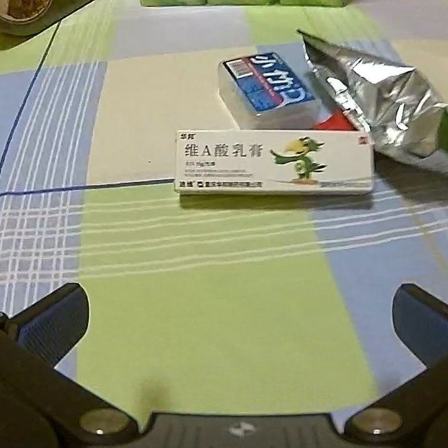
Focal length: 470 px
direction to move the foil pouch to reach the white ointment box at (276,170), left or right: left
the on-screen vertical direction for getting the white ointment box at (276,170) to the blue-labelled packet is up
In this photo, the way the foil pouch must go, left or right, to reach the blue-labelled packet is left.
